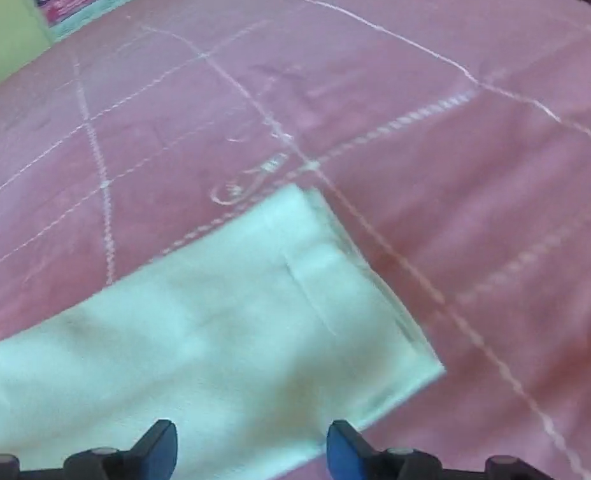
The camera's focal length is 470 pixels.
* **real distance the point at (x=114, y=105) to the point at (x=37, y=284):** 0.26 m
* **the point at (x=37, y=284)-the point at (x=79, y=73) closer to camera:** the point at (x=37, y=284)
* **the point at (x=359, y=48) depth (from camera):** 0.39 m
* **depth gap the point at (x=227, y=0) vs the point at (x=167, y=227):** 0.37 m
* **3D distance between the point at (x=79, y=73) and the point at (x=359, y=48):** 0.51 m
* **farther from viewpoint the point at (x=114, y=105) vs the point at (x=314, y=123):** the point at (x=114, y=105)
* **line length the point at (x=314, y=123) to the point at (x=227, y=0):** 0.46 m
